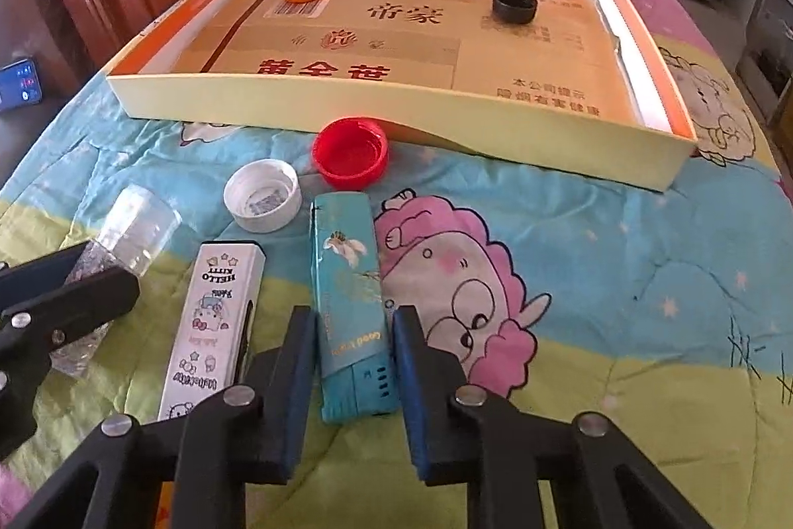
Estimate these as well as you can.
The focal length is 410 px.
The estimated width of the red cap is 31 millimetres.
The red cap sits 171 millimetres from the camera.
